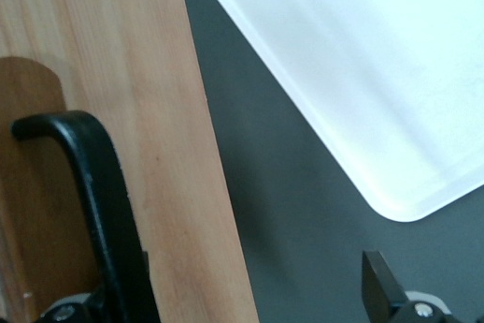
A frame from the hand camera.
### Relative to where the hand is now, is the handle located at (103, 188) left or right?
Left

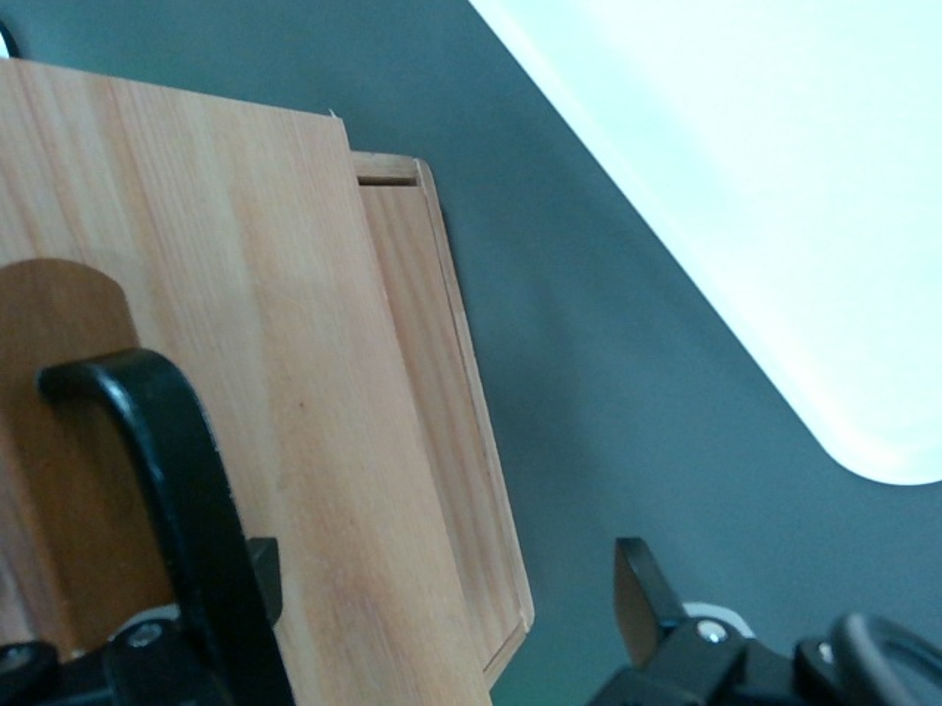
### Relative to where the hand is now, is the smooth black metal handle located at (177, 486) left or right?
Left

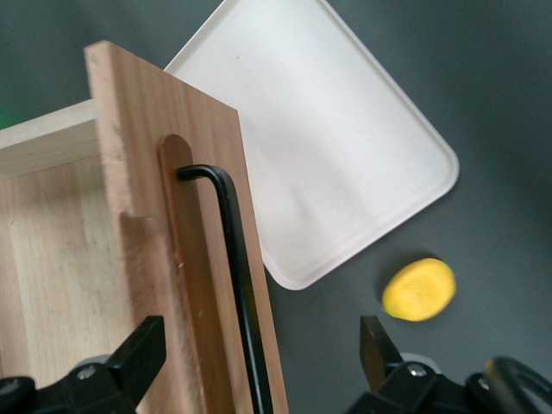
### Relative to where the hand is now, is the handle located at (235, 259) left or right?
Left

